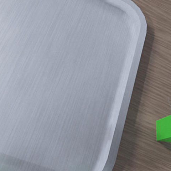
Compute the depth of the tray @ (41, 80) in camera coordinates. Answer in meters.
0.222

What's the z-distance of pixel (13, 49) from the camera in meters?
0.226

What's the range from the camera to pixel (36, 132) in meters?
0.204

